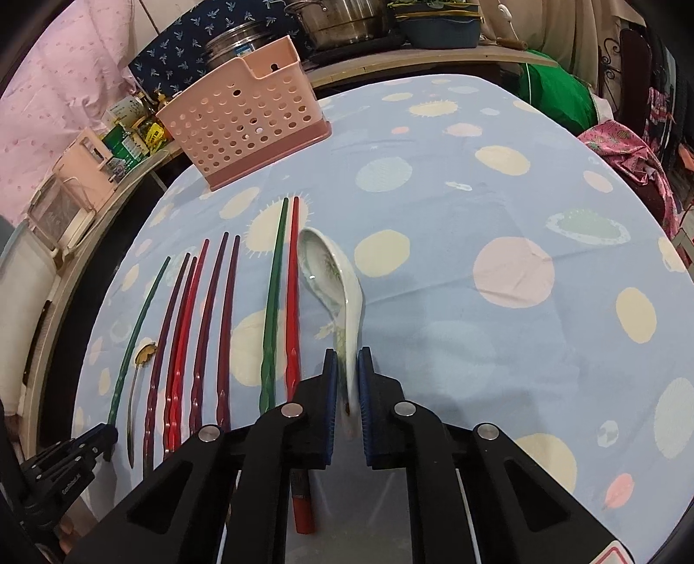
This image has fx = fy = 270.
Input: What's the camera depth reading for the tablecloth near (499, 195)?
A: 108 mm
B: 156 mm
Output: B
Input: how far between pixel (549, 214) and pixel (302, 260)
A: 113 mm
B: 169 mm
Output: B
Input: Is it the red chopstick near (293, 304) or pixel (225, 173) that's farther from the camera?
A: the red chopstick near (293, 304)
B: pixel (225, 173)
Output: B
